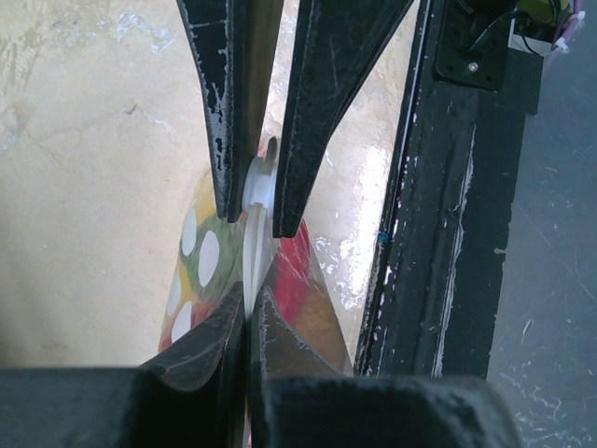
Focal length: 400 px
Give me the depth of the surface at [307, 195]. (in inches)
3.7
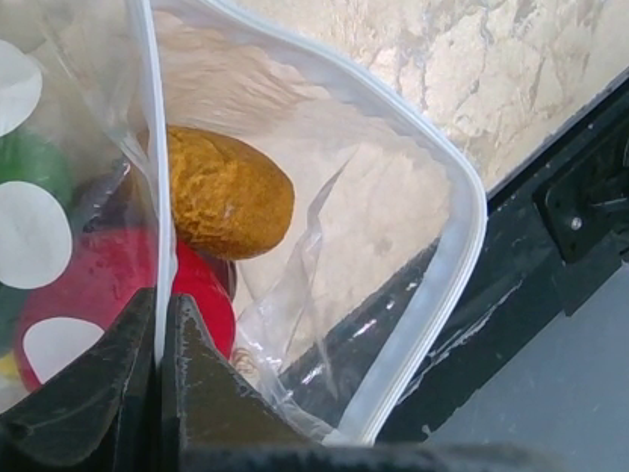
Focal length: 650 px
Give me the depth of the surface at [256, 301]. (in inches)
15.5
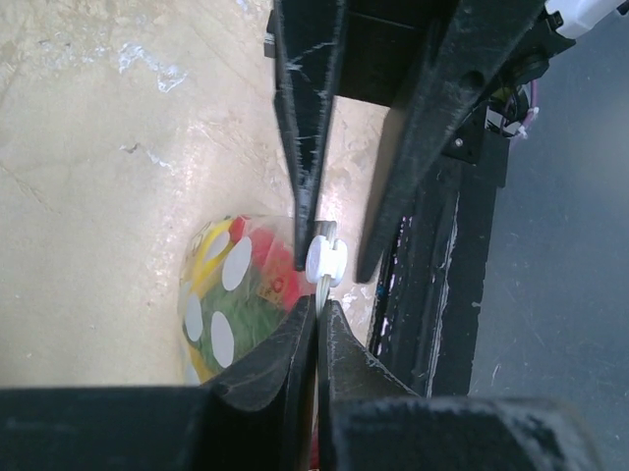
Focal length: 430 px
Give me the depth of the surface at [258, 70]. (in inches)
16.9
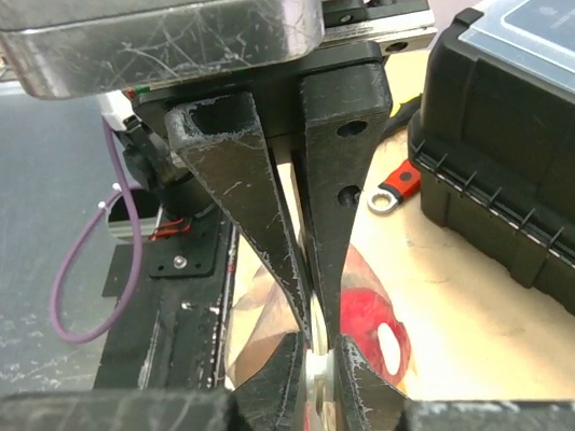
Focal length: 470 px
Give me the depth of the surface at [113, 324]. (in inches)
18.8
